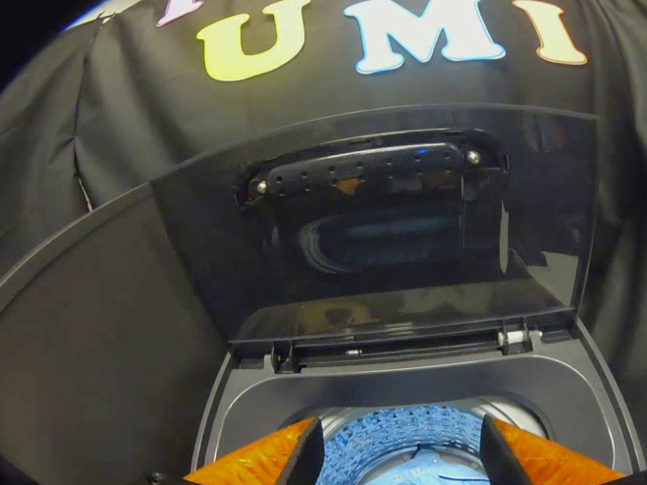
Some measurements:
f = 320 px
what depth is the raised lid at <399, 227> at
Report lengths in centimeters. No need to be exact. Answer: 24 cm.
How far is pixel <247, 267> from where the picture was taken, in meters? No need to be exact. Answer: 0.29 m.
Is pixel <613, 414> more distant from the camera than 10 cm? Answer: Yes.
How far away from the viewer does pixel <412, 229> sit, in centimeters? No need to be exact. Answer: 24 cm.
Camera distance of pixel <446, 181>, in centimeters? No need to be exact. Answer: 21 cm.
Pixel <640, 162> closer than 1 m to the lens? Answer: Yes.
